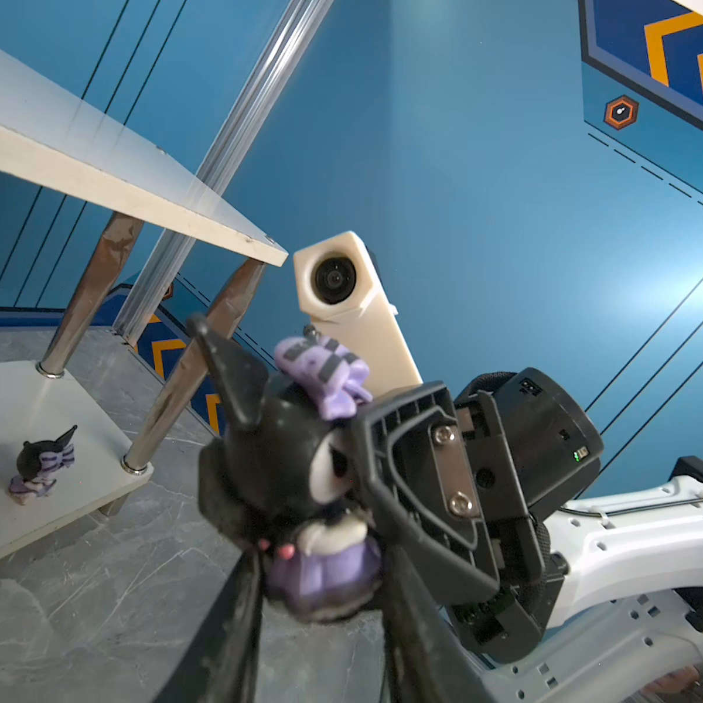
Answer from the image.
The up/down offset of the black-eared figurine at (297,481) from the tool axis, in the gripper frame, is one inch up.
